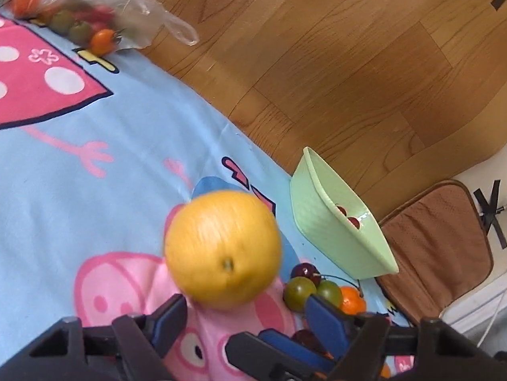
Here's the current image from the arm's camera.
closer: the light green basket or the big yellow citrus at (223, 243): the big yellow citrus
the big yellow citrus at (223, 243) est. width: 0.062 meters
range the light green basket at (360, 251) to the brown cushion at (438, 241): 0.325 meters
